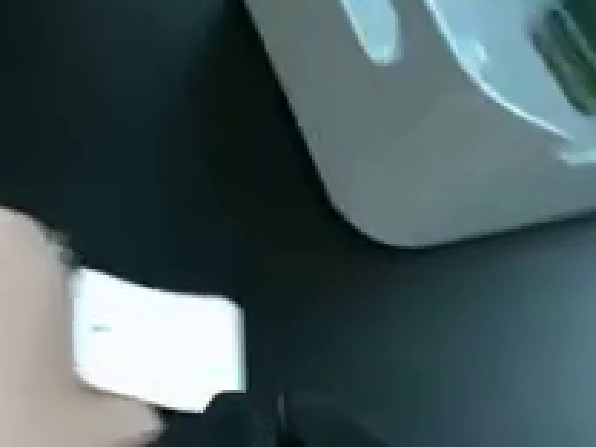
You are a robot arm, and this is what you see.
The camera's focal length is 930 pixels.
What's the depth to the spot at 47,153?
1. 37.7 cm
2. 26.7 cm
Answer:
2
What is the distance between the camera and the spot at 505,290?
1. 63.1 cm
2. 31.2 cm
Answer:
2
does the spot at 568,58 sit further than 20 cm away from the lens
1. Yes
2. No
Answer:
1
For this image, determine the depth of the spot at 528,136.
1. 23.8 cm
2. 13.8 cm
3. 41.0 cm
4. 8.0 cm
Answer:
1
Measure how far the spot at 47,153 and the spot at 568,58 are from each other.
1. 20.0 cm
2. 39.9 cm
3. 28.3 cm
4. 56.3 cm
Answer:
1
